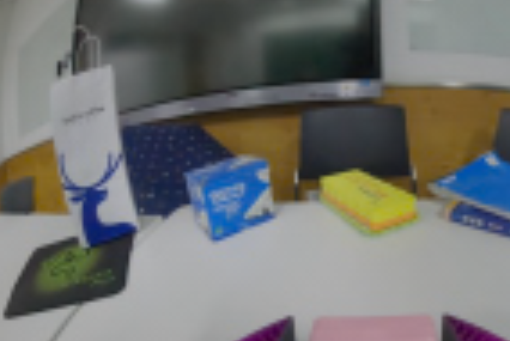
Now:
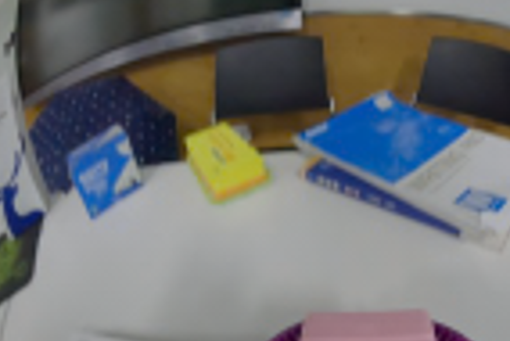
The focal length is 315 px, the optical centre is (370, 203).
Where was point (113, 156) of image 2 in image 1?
[251, 180]
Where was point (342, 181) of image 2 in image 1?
[486, 219]
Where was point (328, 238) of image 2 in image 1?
[487, 261]
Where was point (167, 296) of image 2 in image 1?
[345, 308]
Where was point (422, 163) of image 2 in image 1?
out of view
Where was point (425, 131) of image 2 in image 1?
out of view
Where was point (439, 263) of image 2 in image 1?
out of view
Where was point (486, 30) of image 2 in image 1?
out of view
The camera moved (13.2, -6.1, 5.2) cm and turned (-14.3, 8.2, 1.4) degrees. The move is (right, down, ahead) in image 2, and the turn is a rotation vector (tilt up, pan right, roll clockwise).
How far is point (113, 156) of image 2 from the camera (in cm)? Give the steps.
In image 1: (251, 180)
Lens distortion: too large to triangulate
Depth ≈ 32.4 cm
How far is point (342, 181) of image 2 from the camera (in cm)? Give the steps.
In image 1: (486, 219)
Lens distortion: too large to triangulate
Depth ≈ 37.7 cm
